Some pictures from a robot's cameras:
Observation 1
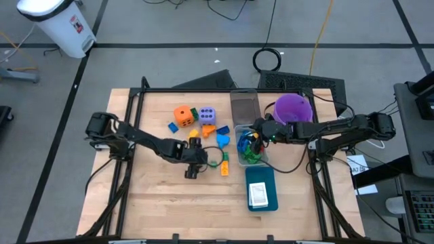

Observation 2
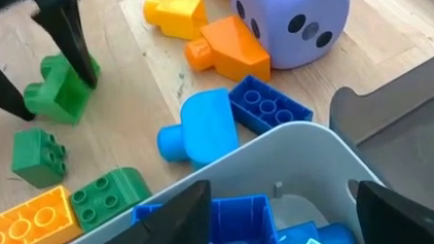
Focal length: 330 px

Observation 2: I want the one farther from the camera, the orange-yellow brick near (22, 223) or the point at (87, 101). point at (87, 101)
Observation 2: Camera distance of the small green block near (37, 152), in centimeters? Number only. 24.8
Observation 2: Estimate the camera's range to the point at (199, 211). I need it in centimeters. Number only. 8.7
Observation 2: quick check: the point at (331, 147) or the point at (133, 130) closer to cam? point at (331, 147)
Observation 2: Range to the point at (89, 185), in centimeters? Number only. 23.8
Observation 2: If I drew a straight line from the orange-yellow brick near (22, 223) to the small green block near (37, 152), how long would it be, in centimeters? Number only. 5.0
